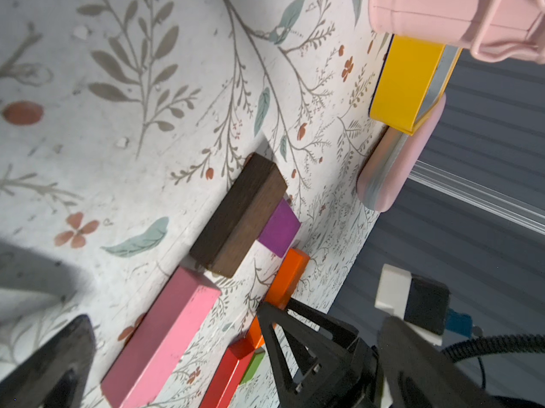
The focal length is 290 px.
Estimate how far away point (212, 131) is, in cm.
12.2
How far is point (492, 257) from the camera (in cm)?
66.8
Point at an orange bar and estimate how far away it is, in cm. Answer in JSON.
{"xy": [287, 279], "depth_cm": 25.8}
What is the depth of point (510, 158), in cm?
57.5
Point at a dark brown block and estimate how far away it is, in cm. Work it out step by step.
Pixel: (235, 225)
Edges: (207, 268), (275, 164)
Apparent size = √((275 − 207)² + (268 − 164)²) = 124 px
True size ≈ 5.8 cm
Distance from the camera = focal length × true size ÷ apparent size = 290 × 5.8 ÷ 124 = 13.6 cm
